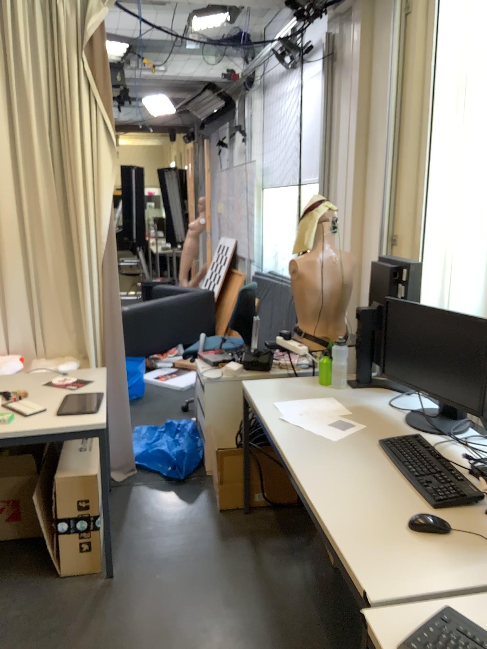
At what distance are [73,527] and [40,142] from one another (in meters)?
1.99

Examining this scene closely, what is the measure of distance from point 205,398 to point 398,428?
1.43 m

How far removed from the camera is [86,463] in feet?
8.00

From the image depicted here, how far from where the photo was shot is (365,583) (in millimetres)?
1291

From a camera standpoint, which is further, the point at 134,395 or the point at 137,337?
the point at 137,337

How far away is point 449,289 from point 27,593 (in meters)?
2.46

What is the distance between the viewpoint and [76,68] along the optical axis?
112 inches

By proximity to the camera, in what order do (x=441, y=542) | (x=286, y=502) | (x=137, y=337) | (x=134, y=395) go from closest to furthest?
(x=441, y=542) < (x=286, y=502) < (x=134, y=395) < (x=137, y=337)

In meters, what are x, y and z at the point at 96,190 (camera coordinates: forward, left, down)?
(2.95, 0.79, -0.69)

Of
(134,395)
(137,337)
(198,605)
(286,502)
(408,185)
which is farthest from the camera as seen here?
(137,337)

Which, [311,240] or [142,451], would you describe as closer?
[311,240]

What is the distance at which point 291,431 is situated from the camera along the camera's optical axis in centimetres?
214

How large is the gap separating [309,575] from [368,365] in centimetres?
99

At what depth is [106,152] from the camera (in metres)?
2.94

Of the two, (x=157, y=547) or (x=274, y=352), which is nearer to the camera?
(x=157, y=547)

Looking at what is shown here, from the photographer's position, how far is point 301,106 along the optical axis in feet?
14.9

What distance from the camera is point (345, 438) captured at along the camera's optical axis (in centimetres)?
208

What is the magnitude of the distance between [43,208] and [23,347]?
0.85 m

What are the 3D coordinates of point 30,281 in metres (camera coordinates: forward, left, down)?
(3.14, 1.22, -0.21)

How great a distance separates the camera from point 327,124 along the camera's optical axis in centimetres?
367

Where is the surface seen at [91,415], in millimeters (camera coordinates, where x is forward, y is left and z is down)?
(2355, 654, 426)

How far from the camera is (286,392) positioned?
2600 mm

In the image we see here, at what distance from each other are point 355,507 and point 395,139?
6.72 feet
